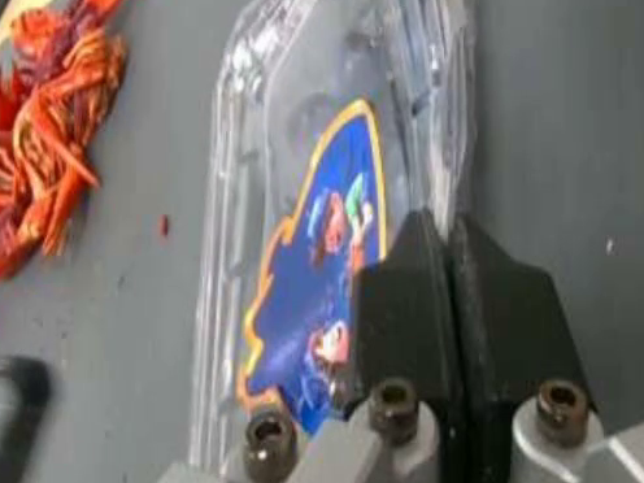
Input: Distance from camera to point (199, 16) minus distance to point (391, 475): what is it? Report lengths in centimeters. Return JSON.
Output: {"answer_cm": 24.9}
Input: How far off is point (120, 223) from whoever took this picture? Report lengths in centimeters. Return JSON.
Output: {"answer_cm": 32.4}
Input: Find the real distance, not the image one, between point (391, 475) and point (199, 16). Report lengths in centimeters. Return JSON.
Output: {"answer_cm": 28.3}
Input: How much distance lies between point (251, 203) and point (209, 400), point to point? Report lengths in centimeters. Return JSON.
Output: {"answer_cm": 5.7}
